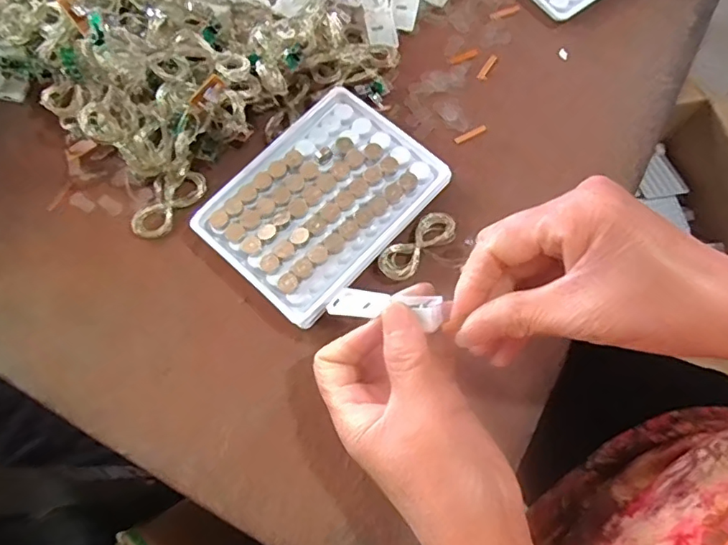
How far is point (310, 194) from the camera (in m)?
0.320
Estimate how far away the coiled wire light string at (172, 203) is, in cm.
34.5
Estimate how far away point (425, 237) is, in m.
0.323
